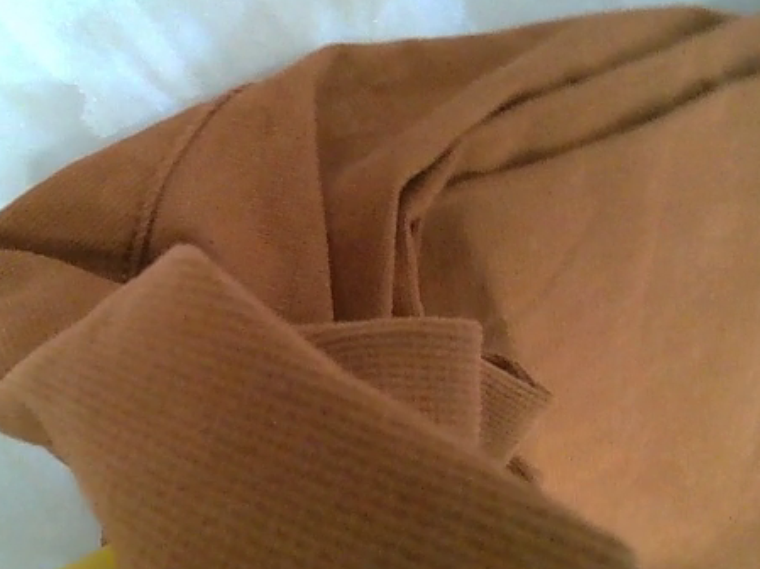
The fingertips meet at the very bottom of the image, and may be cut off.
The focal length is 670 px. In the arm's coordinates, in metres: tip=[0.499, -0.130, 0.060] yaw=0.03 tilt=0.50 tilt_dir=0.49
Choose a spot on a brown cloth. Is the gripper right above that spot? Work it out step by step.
Brown cloth: pixel (662, 161)
Where the gripper would land: (195, 441)
Offset right in the picture ≈ 0.104 m
Offset up in the picture ≈ 0.053 m
Picture right, in the arm's axes = (cos(yaw), sin(yaw)) = (cos(0.03), sin(0.03)) = (1.000, 0.030)
Picture up, in the arm's axes = (-sin(yaw), cos(yaw)) = (-0.030, 1.000)
Move = offset right * picture right + offset up * picture up = 0.104 * (1.000, 0.030) + 0.053 * (-0.030, 1.000) = (0.102, 0.056) m
Target = tip + move = (0.499, -0.130) + (0.102, 0.056) = (0.601, -0.074) m
Distance to move = sqrt(0.102^2 + 0.056^2) = 0.116 m
Lined up (within 0.02 m)? 0.116 >= 0.02, so no
